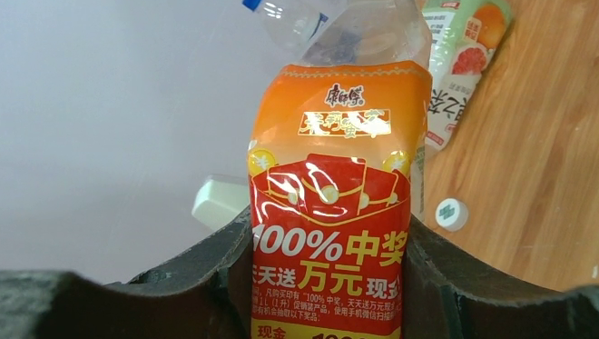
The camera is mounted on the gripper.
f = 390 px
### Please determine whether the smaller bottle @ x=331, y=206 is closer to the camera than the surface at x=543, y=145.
Yep

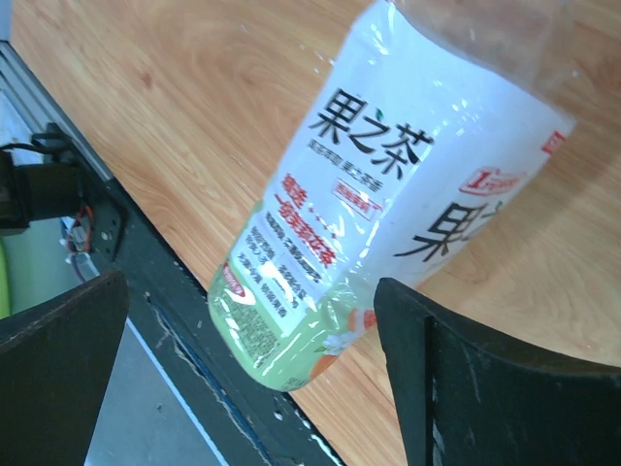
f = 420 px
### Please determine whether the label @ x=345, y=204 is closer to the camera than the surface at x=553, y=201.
Yep

